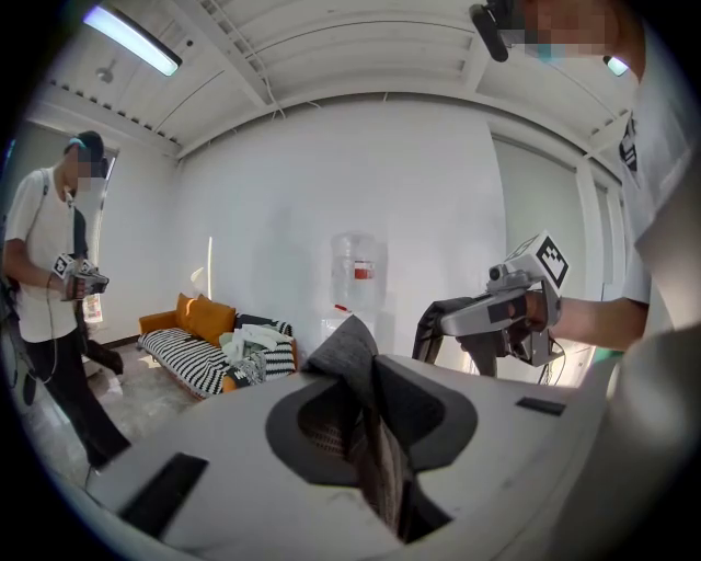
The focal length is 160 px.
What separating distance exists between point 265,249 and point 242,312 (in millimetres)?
640

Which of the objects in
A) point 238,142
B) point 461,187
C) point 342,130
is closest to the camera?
point 461,187

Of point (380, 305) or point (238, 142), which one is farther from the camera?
point (238, 142)

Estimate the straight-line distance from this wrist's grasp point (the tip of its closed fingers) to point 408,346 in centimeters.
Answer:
115.2

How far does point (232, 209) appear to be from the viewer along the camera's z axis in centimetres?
133.3

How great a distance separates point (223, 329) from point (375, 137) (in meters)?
2.020

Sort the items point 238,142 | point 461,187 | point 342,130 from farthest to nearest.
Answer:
1. point 238,142
2. point 342,130
3. point 461,187

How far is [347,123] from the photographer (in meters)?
1.128

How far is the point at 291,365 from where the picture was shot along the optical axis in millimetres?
1050

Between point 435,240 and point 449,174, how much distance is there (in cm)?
53.4

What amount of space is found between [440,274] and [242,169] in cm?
207.7

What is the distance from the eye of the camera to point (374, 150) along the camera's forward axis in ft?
3.625

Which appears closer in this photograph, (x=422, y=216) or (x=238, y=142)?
(x=422, y=216)

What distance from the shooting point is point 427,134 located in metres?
1.027

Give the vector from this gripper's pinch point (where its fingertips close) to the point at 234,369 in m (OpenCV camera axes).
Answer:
(-0.647, 0.430, 0.567)

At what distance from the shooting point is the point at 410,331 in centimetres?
110.6

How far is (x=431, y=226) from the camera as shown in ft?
3.493

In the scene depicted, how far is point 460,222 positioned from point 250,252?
5.593 feet

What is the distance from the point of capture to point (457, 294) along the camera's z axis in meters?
1.049

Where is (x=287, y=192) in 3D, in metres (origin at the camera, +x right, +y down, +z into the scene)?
(-0.584, -0.709, 1.229)

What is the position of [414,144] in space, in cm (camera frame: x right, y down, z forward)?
(44.5, -104.5, 105.1)

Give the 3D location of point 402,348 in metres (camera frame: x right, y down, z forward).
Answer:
(0.324, 0.520, 1.116)

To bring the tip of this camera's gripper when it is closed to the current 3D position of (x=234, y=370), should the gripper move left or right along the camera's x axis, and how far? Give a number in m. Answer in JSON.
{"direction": "left", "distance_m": 0.641}

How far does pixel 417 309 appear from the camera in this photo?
1.096m

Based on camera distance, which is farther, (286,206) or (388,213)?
(286,206)

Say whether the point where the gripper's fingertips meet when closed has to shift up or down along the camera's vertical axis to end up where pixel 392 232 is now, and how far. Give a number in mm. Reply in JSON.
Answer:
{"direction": "up", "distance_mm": 361}

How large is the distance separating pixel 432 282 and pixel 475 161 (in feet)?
3.414
